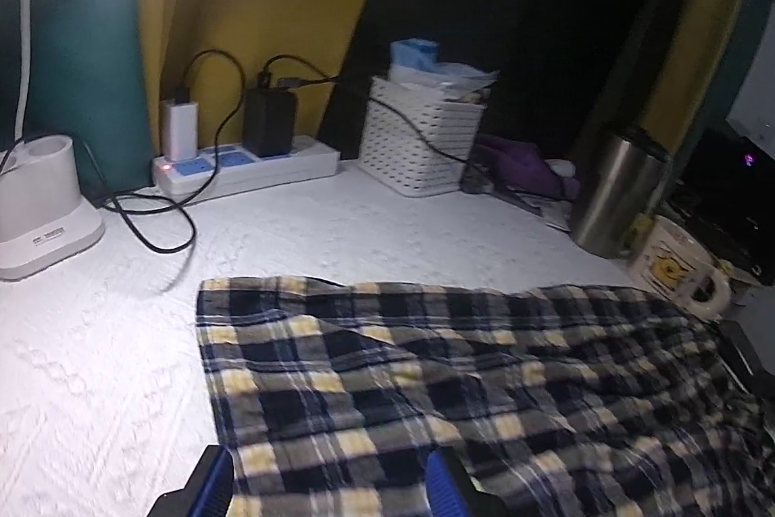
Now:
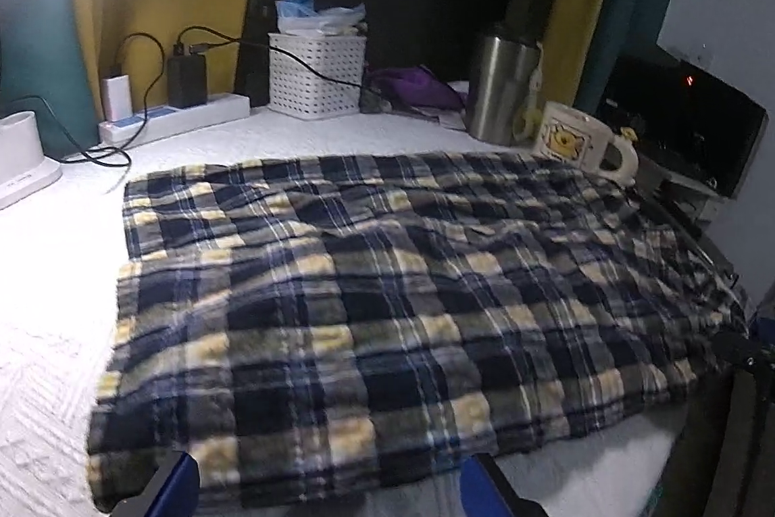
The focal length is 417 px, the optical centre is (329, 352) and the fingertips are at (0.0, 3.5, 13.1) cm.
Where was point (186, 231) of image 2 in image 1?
[297, 416]
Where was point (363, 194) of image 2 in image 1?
[498, 363]
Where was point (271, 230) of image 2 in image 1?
[406, 428]
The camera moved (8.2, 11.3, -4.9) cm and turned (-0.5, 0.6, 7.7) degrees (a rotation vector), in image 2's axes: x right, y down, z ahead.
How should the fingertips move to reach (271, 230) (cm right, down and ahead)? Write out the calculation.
Same point in image 1: (406, 428)
Lens distortion: small
Corrected for the turn = (406, 428) rotated by (0.5, -0.6, -7.7) degrees = (411, 413)
Shift in y = 413 - 230 = 183 px
Pixels from centre = 413 - 352 = 61 px
Depth = (focal length * move down - pixels from centre * move ahead) / shift = (417 * 11.3 - 61 * (-4.9)) / 183 = (4712.1 - (-298.9)) / 183 = 5011 / 183 = 27.4 cm
Right of the camera ~ -3.9 cm
Down from the camera ~ -8.4 cm
Offset = (right, down, depth) - fingertips = (-3.9, -8.4, 27.4) - (0.0, 3.5, 13.1) = (-3.9, -11.9, 14.3) cm
Would the fingertips close on that exact spot? no
